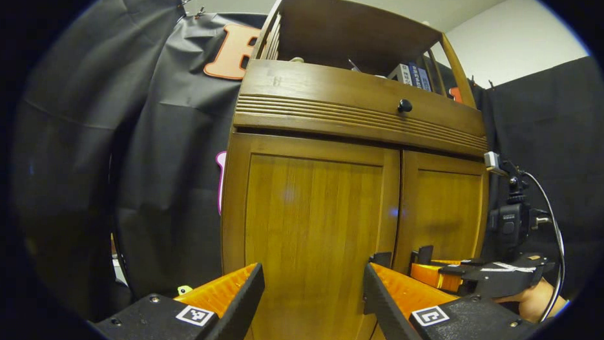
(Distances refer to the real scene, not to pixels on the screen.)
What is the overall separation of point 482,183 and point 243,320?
48.8 centimetres

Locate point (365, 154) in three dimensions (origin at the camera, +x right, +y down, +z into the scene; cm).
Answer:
(9.5, -2.6, 29.5)

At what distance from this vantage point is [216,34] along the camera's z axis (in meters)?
0.623

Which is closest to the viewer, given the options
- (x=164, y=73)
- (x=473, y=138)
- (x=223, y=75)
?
(x=473, y=138)

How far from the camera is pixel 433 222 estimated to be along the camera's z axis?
11.64 inches

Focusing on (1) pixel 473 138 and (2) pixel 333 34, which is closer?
(1) pixel 473 138

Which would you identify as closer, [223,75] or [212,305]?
[212,305]

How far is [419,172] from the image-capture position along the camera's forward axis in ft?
0.998

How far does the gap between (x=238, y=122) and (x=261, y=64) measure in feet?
0.409

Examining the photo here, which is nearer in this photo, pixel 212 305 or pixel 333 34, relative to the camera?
pixel 212 305

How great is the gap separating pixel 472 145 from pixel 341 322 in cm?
47.1

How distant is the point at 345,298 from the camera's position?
265 mm

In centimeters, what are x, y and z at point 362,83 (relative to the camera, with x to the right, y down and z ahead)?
(10.0, -16.9, 31.2)

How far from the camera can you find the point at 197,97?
0.580 meters

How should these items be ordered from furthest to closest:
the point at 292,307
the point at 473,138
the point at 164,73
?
the point at 164,73 → the point at 473,138 → the point at 292,307

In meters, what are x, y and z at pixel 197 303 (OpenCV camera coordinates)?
(-0.057, 0.080, 0.078)

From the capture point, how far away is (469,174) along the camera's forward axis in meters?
0.320

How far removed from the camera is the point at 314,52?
718mm

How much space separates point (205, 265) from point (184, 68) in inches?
30.34

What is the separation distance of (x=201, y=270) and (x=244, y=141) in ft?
1.855

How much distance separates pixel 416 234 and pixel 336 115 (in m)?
0.256

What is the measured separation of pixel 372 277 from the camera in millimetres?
121

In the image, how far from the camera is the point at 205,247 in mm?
568
